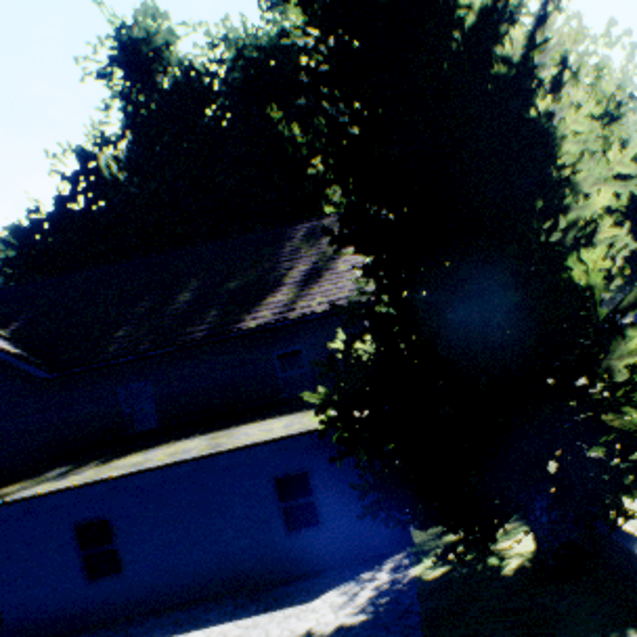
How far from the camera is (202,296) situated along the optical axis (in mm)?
24487

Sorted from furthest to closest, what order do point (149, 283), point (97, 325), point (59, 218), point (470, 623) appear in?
point (59, 218) → point (149, 283) → point (97, 325) → point (470, 623)

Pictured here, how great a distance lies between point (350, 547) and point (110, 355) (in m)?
10.6

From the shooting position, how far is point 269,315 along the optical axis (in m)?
22.4

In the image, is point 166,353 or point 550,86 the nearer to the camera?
point 550,86

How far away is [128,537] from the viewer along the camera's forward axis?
16928mm

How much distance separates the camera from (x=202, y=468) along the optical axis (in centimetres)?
1687

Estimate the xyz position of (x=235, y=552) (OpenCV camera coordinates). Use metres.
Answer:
(-2.02, 5.87, 16.59)

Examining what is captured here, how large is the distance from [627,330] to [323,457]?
28.7ft

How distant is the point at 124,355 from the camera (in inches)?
882

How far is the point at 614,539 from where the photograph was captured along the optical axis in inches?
380

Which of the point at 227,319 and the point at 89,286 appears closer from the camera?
the point at 227,319

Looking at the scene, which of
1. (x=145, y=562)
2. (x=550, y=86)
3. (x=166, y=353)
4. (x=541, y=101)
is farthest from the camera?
(x=166, y=353)

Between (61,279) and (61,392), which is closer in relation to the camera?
(61,392)

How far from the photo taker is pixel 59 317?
25583 millimetres

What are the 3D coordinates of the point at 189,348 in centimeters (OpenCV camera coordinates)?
(-395, 112, 2237)

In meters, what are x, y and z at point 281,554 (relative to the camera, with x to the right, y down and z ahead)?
(-0.89, 5.93, 16.45)

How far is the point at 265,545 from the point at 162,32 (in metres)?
31.4

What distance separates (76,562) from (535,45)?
15.3 meters

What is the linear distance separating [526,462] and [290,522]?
8.06 m

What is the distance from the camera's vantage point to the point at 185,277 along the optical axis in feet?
85.3

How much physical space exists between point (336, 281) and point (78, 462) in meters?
9.65

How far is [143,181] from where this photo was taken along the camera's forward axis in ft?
99.8
